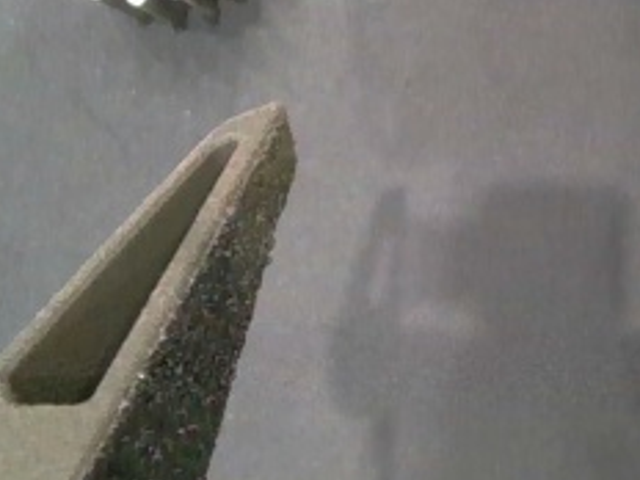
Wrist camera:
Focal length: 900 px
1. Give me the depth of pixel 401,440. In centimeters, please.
26.1 cm
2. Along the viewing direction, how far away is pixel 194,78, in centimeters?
26.7 cm
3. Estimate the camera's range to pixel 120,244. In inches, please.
4.0 in
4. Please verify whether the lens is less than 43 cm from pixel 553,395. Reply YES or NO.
YES
